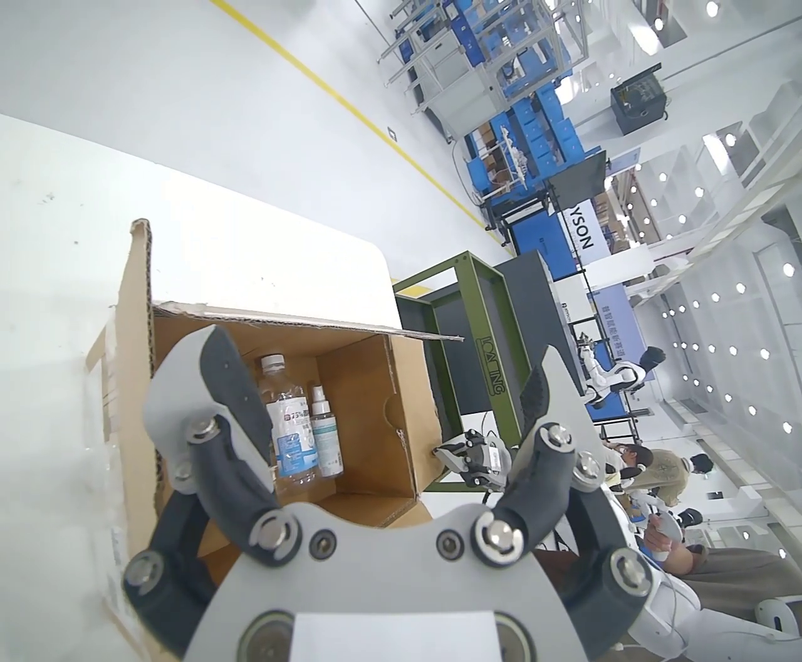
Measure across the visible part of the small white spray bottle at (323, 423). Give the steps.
Real size ≈ 13.7 cm
Opposite edges: (318, 385), (332, 476)
Size in the image = √((332 − 318)² + (476 − 385)²) = 92 px
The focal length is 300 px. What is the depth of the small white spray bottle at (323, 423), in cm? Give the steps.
Distance from the camera = focal length × real size ÷ size in the image = 300 × 13.7 ÷ 92 = 44.7 cm
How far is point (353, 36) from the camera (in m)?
2.656
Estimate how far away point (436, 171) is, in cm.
343.7
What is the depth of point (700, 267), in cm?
498.7
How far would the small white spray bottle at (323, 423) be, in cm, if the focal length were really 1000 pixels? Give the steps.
Distance from the camera = focal length × real size ÷ size in the image = 1000 × 13.7 ÷ 92 = 148.9 cm
